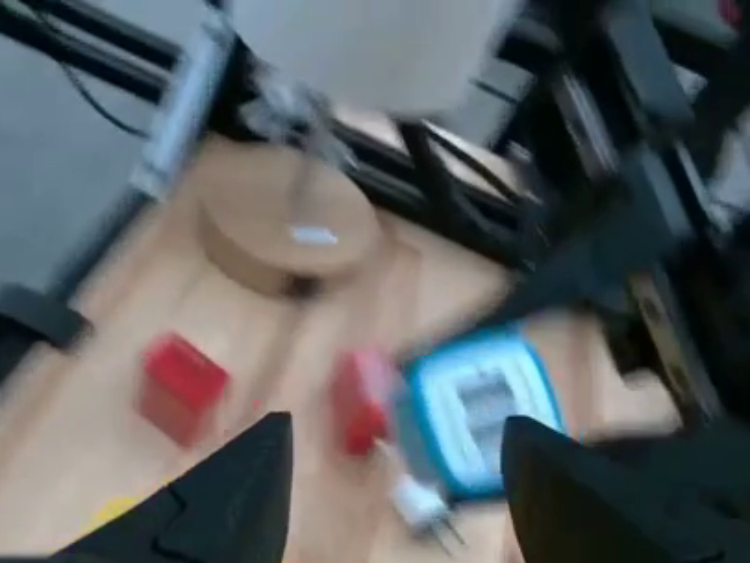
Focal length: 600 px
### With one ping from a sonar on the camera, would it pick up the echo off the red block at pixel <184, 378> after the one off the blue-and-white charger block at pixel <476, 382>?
Yes

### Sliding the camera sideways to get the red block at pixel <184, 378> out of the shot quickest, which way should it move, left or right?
Right

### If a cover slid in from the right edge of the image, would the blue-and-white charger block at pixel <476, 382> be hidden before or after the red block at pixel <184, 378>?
Before

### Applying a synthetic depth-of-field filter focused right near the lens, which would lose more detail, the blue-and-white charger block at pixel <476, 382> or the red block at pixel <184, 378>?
The red block

